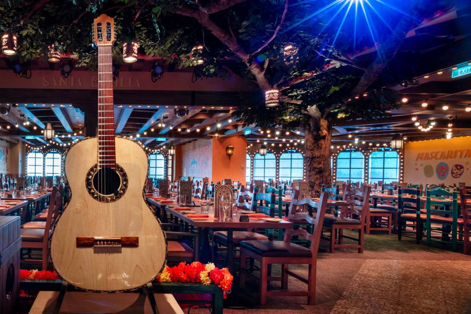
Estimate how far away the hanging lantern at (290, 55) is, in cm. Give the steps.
Edge pixels: (289, 43), (289, 64)
True size ~ 28.7 cm
Size in pixels = 64 - 43 = 21 px
Focal length ~ 380 px
Distance = focal length * true size / size in pixels = 380 * 28.7 / 21 = 519.3 cm
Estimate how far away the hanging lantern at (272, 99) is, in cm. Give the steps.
Edge pixels: (272, 89), (272, 106)
True size ~ 27.5 cm
Size in pixels = 106 - 89 = 17 px
Distance = focal length * true size / size in pixels = 380 * 27.5 / 17 = 614.7 cm
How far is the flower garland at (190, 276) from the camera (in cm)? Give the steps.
Edge pixels: (164, 267), (232, 284)
True size ~ 32.5 cm
Size in pixels = sqrt((232 - 164)**2 + (284 - 267)**2) = 70 px
Distance = focal length * true size / size in pixels = 380 * 32.5 / 70 = 176.4 cm
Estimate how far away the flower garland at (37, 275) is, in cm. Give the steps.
Edge pixels: (19, 274), (57, 275)
True size ~ 18.9 cm
Size in pixels = sqrt((57 - 19)**2 + (275 - 274)**2) = 38 px
Distance = focal length * true size / size in pixels = 380 * 18.9 / 38 = 189.0 cm
